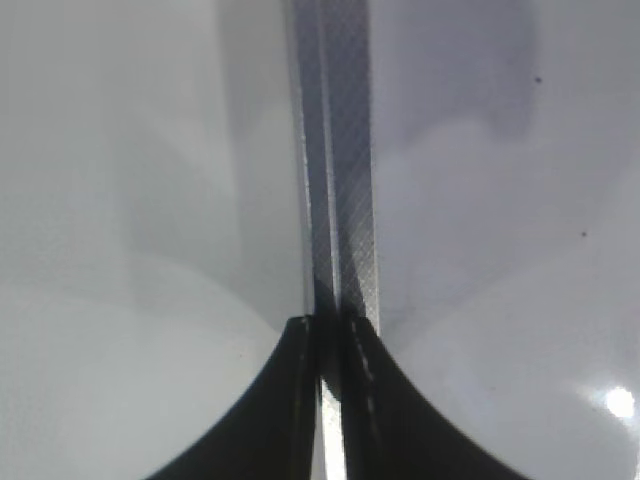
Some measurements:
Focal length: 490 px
Need depth of point (29, 335) from the camera. I need it in centimetres.

~11.5 cm

Depth estimate for point (449, 320), please. I need it in centimetres.

~12.4 cm

what depth is point (528, 199) at
I need it in centimetres.

~12.1 cm

